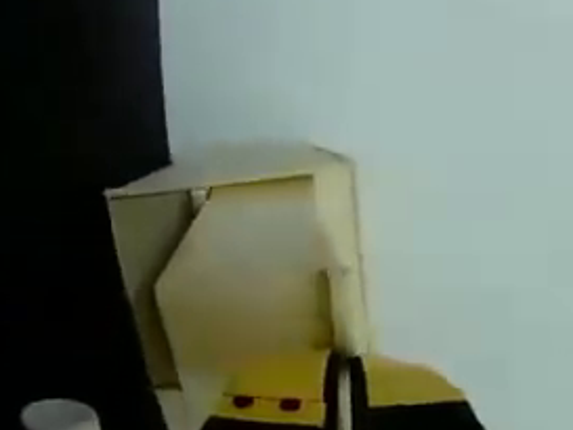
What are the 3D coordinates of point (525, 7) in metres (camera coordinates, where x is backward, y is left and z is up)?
(-0.422, -0.277, 0.240)

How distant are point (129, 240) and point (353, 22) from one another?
1.034 feet

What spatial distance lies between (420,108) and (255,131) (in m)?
0.176

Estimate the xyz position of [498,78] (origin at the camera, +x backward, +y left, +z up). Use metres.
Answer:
(-0.442, -0.237, 0.151)

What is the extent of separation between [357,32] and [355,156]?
129 millimetres

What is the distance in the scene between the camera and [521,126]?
0.457 metres

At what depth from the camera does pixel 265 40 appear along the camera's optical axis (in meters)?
0.419

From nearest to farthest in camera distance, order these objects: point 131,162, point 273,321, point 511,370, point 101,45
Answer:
point 273,321 < point 101,45 < point 131,162 < point 511,370

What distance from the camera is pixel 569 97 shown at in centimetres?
45.2

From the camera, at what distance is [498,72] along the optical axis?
440 mm

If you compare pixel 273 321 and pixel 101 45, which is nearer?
pixel 273 321

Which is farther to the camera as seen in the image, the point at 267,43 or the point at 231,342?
the point at 267,43

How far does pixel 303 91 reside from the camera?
0.433m

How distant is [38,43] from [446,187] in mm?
421

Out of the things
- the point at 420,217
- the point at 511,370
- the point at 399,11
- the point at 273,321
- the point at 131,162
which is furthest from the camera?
the point at 511,370

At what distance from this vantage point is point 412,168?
0.460m

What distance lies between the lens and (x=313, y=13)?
0.415m

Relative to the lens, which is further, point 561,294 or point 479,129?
point 561,294

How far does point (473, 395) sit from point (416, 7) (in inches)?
20.07

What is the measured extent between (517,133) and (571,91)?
102 mm

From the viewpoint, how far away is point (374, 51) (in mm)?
427

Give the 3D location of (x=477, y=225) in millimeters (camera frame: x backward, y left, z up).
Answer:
(-482, -220, -16)

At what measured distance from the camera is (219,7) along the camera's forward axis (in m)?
0.408
